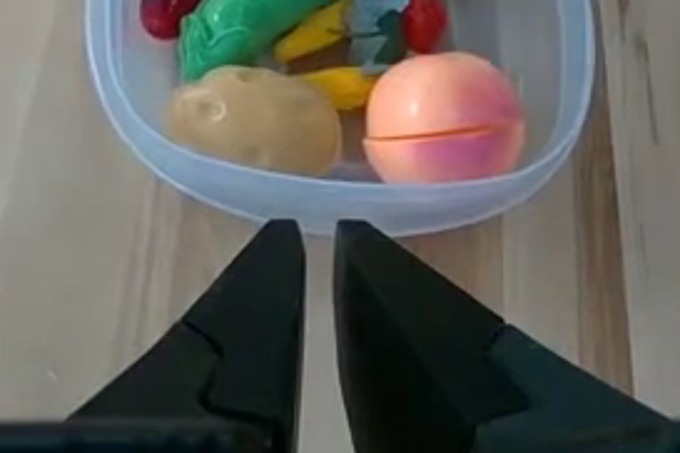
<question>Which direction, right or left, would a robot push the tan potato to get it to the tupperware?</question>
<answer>right</answer>
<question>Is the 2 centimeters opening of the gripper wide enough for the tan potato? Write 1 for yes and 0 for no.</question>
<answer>0</answer>
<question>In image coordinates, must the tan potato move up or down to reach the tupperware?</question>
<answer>up</answer>
